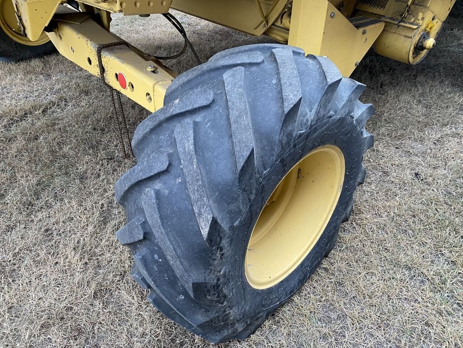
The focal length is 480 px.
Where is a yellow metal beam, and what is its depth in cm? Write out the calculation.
Location: (113, 61)
Edges: (56, 24), (164, 95)
Size in pixels = sqrt((164 - 56)**2 + (95 - 24)**2) = 129 px
Physical size ~ 54.1 cm
Distance from the camera = focal length * physical size / size in pixels = 480 * 54.1 / 129 = 201.3 cm
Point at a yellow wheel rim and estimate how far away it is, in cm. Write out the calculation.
Location: (294, 217)
Edges: (252, 287), (336, 146)
Size in pixels = sqrt((336 - 252)**2 + (287 - 146)**2) = 164 px
Physical size ~ 64.7 cm
Distance from the camera = focal length * physical size / size in pixels = 480 * 64.7 / 164 = 189.4 cm
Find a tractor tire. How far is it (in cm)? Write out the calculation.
Location: (243, 186)
Edges: (173, 320), (309, 55)
Size in pixels = sqrt((309 - 173)**2 + (320 - 55)**2) = 298 px
Physical size ~ 91.3 cm
Distance from the camera = focal length * physical size / size in pixels = 480 * 91.3 / 298 = 147.1 cm
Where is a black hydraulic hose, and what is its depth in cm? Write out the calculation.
Location: (183, 35)
Edges: (171, 13), (198, 63)
Size in pixels = sqrt((198 - 171)**2 + (63 - 13)**2) = 57 px
Physical size ~ 31.9 cm
Distance from the camera = focal length * physical size / size in pixels = 480 * 31.9 / 57 = 268.6 cm
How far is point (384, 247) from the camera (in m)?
2.146
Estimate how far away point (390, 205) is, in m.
2.334
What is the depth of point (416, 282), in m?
2.003
